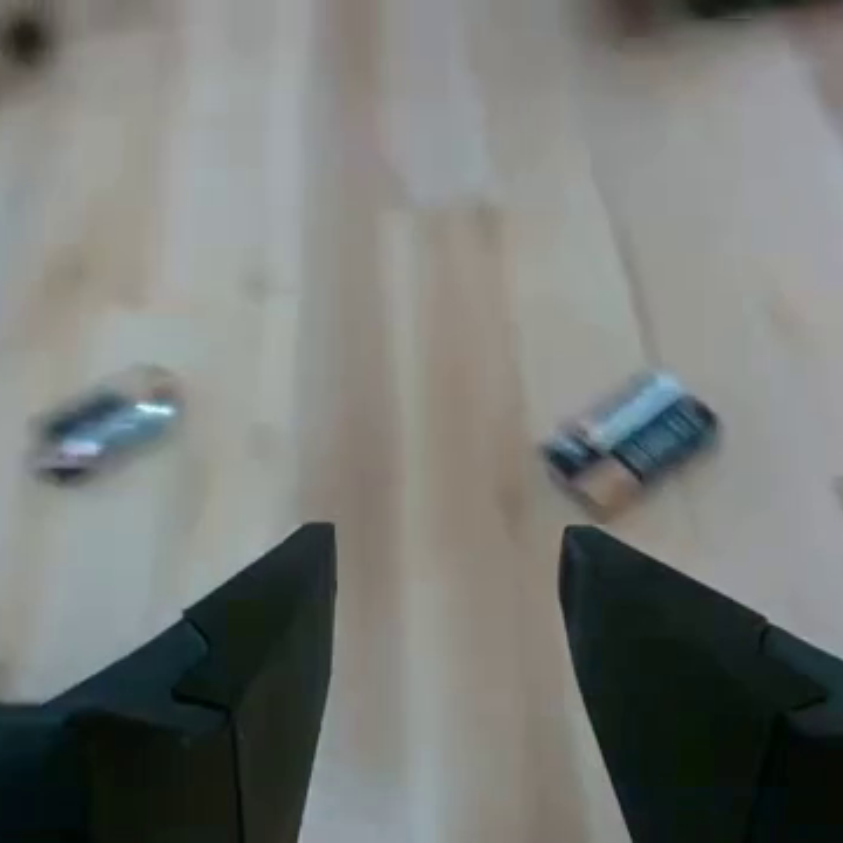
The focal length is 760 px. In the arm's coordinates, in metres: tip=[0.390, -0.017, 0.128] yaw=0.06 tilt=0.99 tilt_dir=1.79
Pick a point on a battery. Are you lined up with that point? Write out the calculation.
Battery: pixel (628, 441)
Going straight down, the gripper lands at: (527, 756)
Offset right in the image ≈ 0.041 m
Offset up in the image ≈ 0.085 m
Image right, in the arm's axes = (cos(yaw), sin(yaw)) = (cos(0.06), sin(0.06)) = (0.998, 0.060)
Image up, in the arm's axes = (-sin(yaw), cos(yaw)) = (-0.060, 0.998)
Move = offset right × image right + offset up × image up = 0.041 × (0.998, 0.060) + 0.085 × (-0.060, 0.998) = (0.036, 0.087) m
Target = tip + move = (0.390, -0.017) + (0.036, 0.087) = (0.426, 0.070) m
Length of the move = √(0.036² + 0.087²) = 0.094 m
Lined up (within 0.02 m)? 0.094 ≥ 0.02, so no
